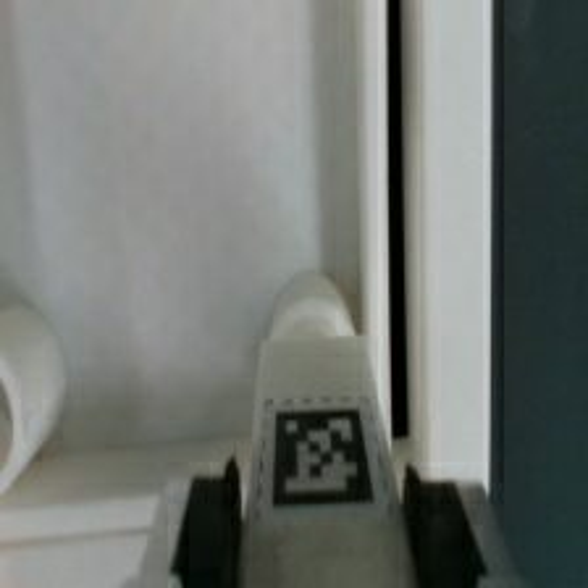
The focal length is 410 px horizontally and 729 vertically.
Please tell me the depth of the point at (250, 56) as seen from the camera. (Unit: meters) Reply in plain English.
The depth is 0.152m.
Guess how far the point at (216, 106) is from the lens. (Unit: meters) Reply in plain English.
0.154m or so.
The point at (98, 300) from the point at (190, 311), distance (meters)? Reply in plain English.
Looks like 0.036m.
If I'm looking through this camera, how far away is the point at (311, 250) (meters)? Reply in plain English.
I'd estimate 0.159m.
What depth would a depth sensor at the camera report for the point at (190, 311) (meters)? Reply in plain English.
Estimated at 0.162m.
I'd like the distance from the camera to the point at (66, 216). (Unit: meters) Reply in plain English.
I'd say 0.159m.
Give an estimate of the distance between the point at (66, 216) and the point at (216, 106). (Unit: meters) Reply in plain English.
0.062m or so.
